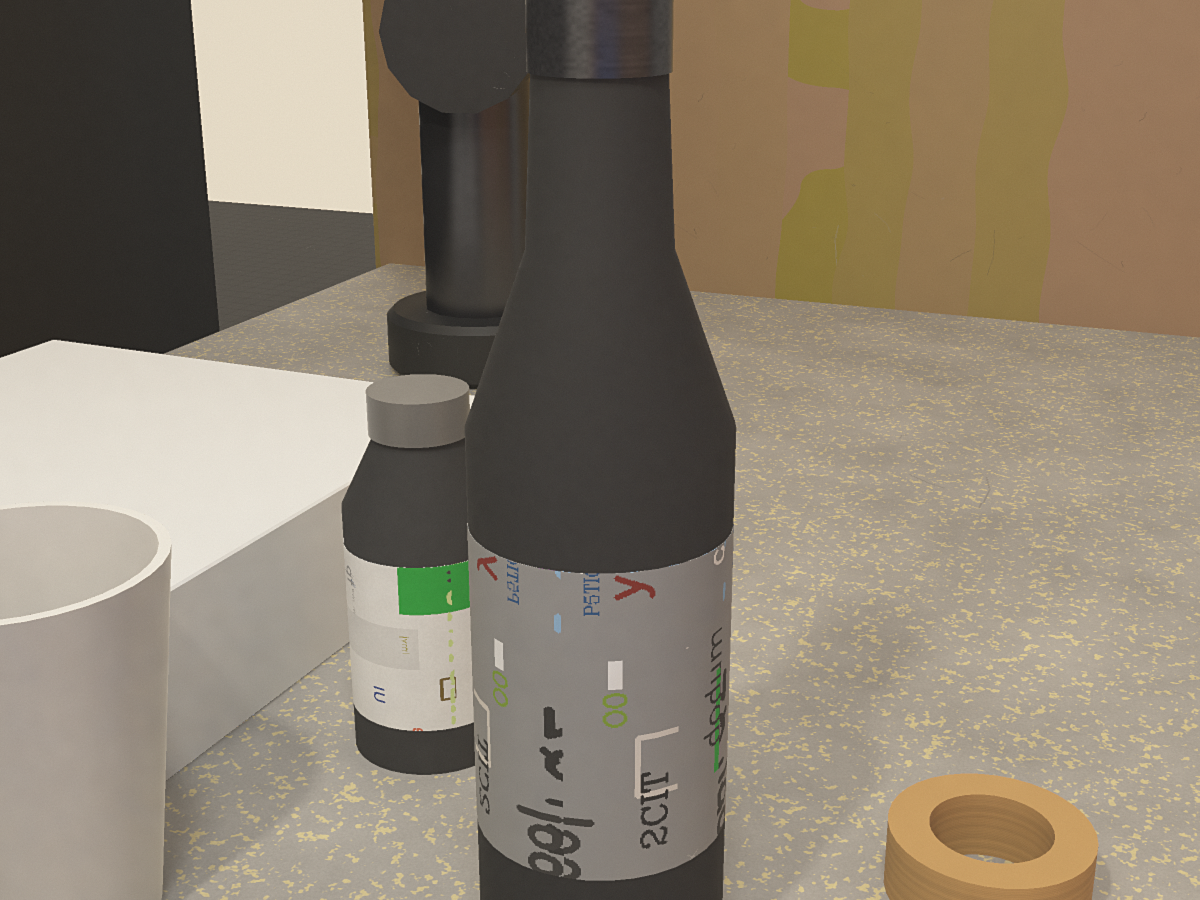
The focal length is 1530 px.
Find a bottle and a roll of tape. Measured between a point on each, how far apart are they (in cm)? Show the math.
Bottle: at (411, 579), depth ≈ 43.9 cm
Roll of tape: at (987, 831), depth ≈ 41.8 cm
Offset in the image plane ≈ 17.3 cm
Depth offset = 43.9 - 41.8 = 2.1 cm
Straight-line distance = √(offset in the image plane² + depth offset²) = √(17.3² + 2.1²) = 17.4 cm
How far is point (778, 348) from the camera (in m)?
0.910
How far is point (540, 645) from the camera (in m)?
0.327
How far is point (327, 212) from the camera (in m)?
5.502
